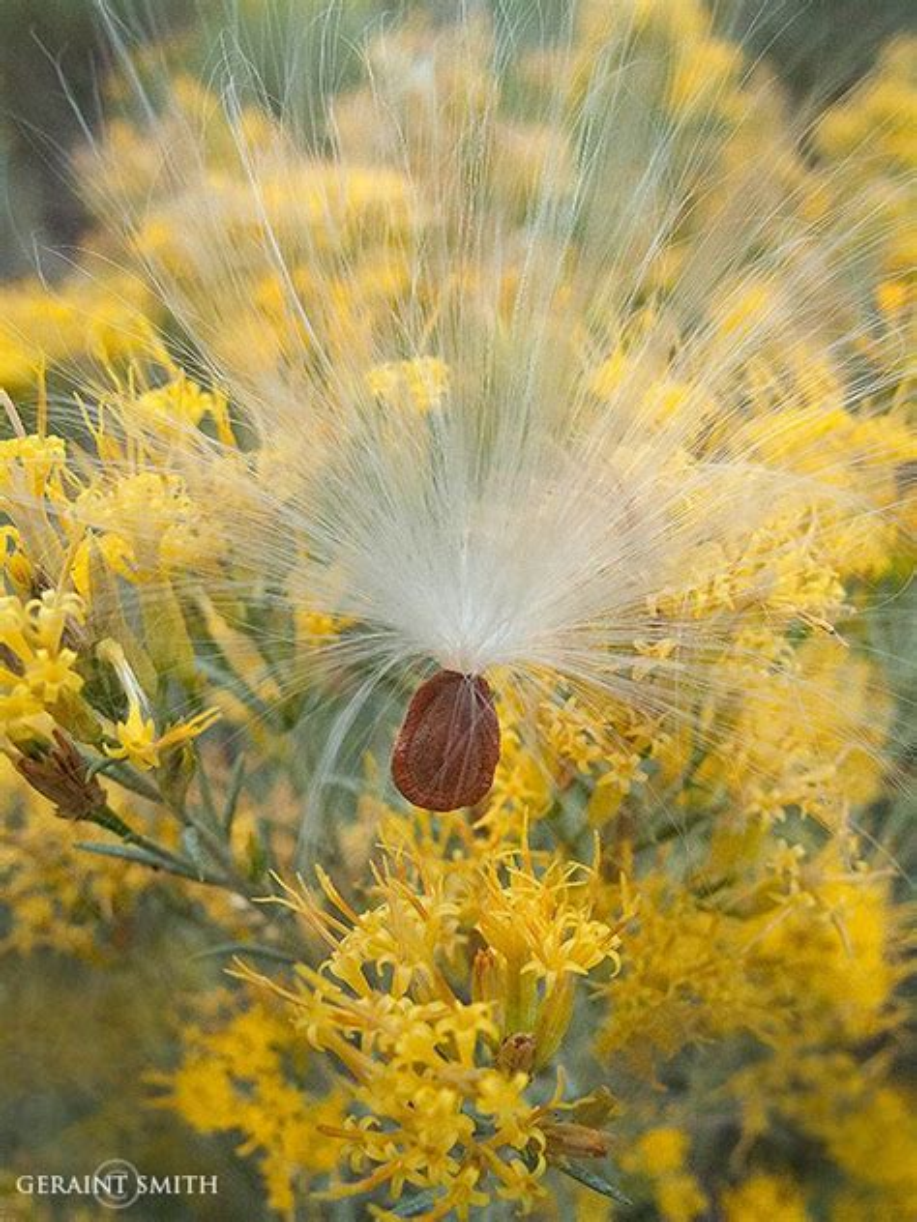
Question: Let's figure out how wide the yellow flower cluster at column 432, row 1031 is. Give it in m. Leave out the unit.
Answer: 0.023

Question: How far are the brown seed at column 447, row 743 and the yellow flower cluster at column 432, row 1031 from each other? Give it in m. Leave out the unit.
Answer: 0.017

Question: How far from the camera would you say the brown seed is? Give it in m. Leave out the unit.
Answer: 0.138

